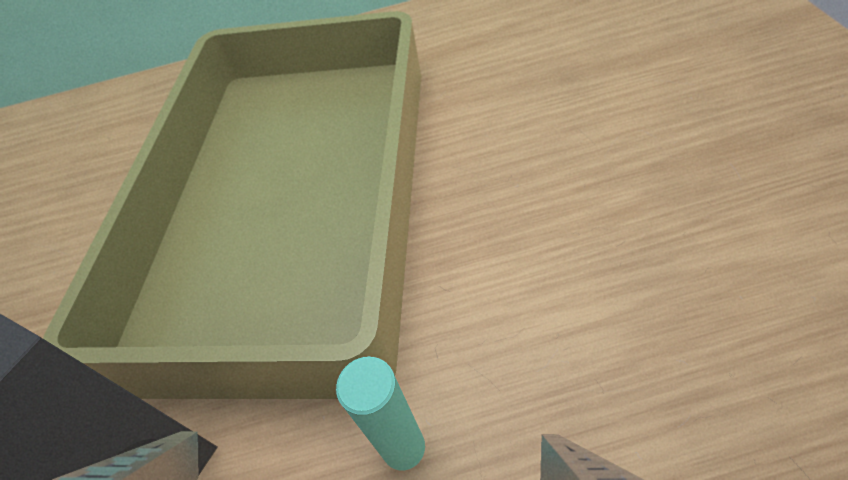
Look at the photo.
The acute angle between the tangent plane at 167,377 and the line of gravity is 0°.
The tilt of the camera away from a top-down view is 37°.
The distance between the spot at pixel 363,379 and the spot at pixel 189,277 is 169 mm.
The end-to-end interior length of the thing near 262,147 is 241 mm.
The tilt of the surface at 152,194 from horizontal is 90°.
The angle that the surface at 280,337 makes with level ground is 0°.
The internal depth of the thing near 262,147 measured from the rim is 37 mm.
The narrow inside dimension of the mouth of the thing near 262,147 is 141 mm.
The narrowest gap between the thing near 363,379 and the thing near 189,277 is 17 mm.
